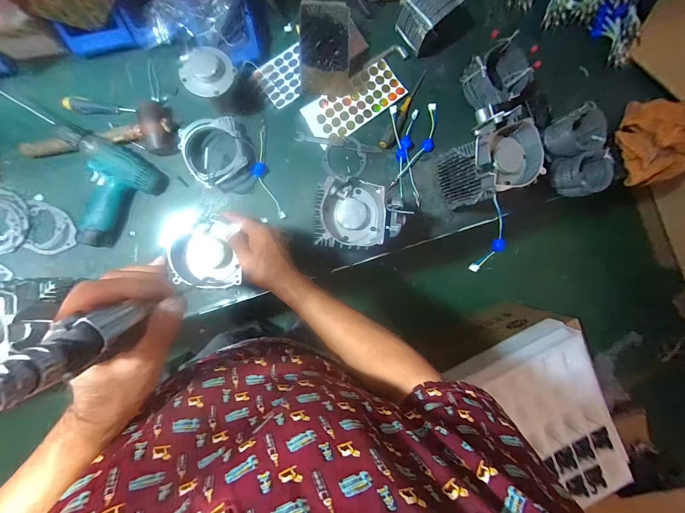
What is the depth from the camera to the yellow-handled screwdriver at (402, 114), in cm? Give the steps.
Edge pixels: (426, 70), (383, 149)
True span parallel to the image plane ≈ 20.8 cm
Apparent span = √((426 − 383)² + (149 − 70)²) = 90 px
Focal length ≈ 290 px
Depth = focal length × true span / apparent span = 290 × 20.8 / 90 = 67.0 cm
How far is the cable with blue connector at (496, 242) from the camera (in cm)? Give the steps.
Edge pixels: (496, 193), (470, 271)
True span parallel to the image plane ≈ 16.3 cm
Apparent span = √((496 − 470)² + (271 − 193)²) = 82 px
Depth = focal length × true span / apparent span = 290 × 16.3 / 82 = 57.6 cm
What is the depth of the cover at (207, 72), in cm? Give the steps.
Edge pixels: (178, 72), (237, 72)
True span parallel to the image plane ≈ 10.8 cm
Apparent span = 237 − 178 = 59 px
Depth = focal length × true span / apparent span = 290 × 10.8 / 59 = 53.1 cm
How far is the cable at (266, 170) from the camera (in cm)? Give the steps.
Edge pixels: (260, 118), (283, 219)
True span parallel to the image plane ≈ 23.2 cm
Apparent span = √((283 − 260)² + (219 − 118)²) = 104 px
Depth = focal length × true span / apparent span = 290 × 23.2 / 104 = 64.7 cm
